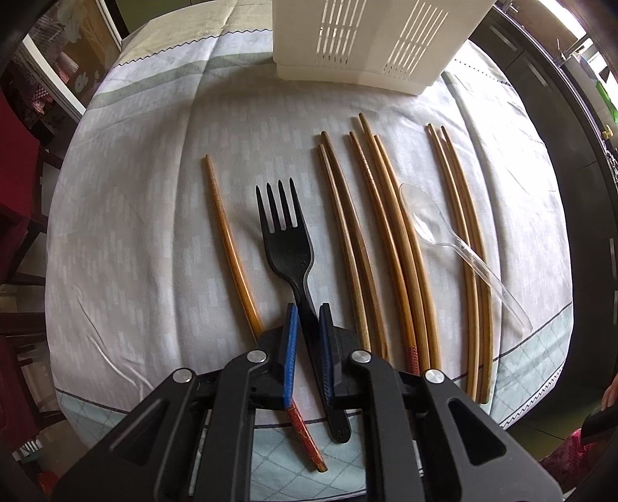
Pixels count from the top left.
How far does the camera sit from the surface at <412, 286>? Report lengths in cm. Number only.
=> 13.4
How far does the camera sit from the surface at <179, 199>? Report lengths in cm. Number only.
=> 13.2
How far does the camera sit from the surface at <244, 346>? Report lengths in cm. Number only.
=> 12.4
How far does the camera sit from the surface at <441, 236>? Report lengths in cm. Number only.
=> 14.5
